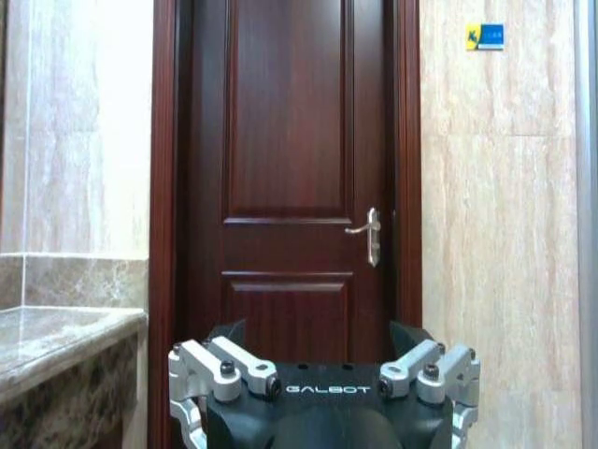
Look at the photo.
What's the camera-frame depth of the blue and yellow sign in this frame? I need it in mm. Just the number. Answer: 948
